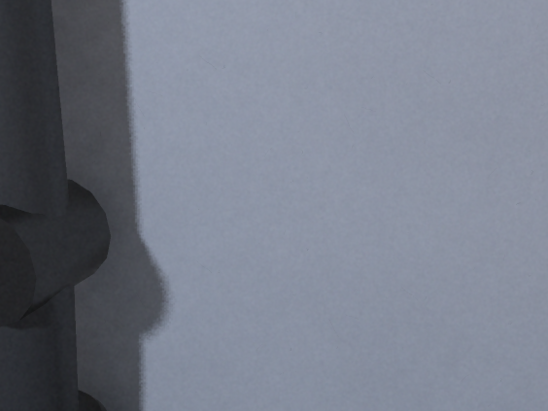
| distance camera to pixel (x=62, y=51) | 39.0 cm |
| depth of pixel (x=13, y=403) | 37.1 cm |
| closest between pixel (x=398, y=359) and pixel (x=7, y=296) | pixel (x=7, y=296) |
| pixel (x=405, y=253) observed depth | 37.8 cm |
